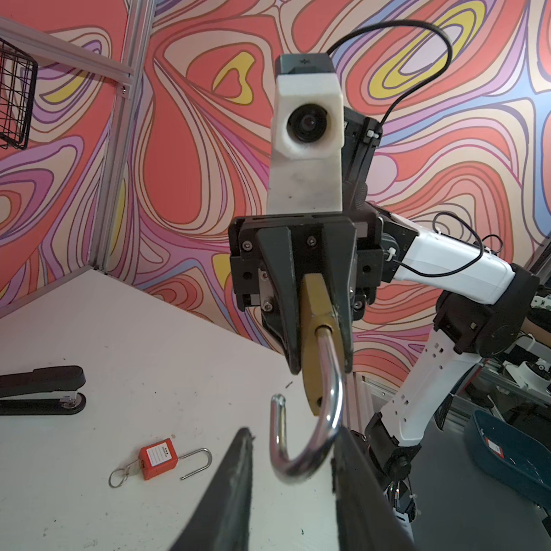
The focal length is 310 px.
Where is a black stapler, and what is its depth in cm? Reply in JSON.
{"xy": [42, 391], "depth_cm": 45.8}
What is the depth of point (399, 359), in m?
0.867
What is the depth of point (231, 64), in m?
0.665
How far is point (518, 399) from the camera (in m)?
1.238
